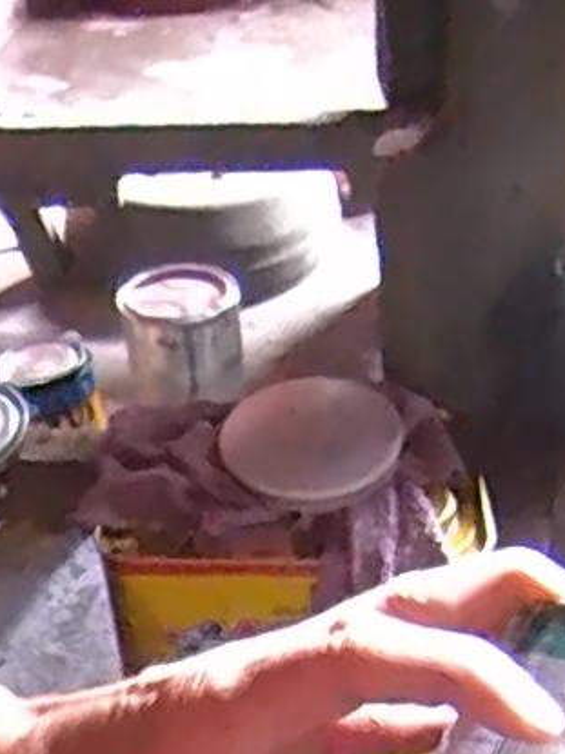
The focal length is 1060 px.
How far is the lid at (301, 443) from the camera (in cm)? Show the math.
Edges: (217, 443), (404, 443)
True span ≈ 8.1 cm
Apparent span = 404 - 217 = 187 px
Distance from the camera = focal length · true span / apparent span = 1060 · 8.1 / 187 = 45.9 cm
